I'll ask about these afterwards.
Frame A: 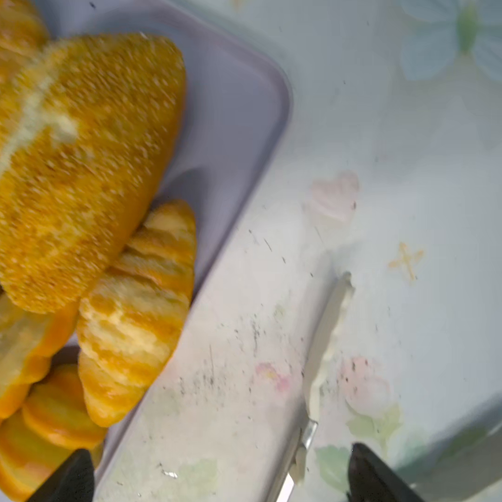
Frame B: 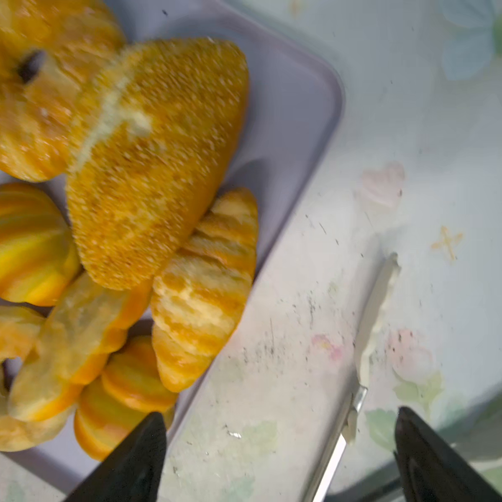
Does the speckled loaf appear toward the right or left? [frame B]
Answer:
Left
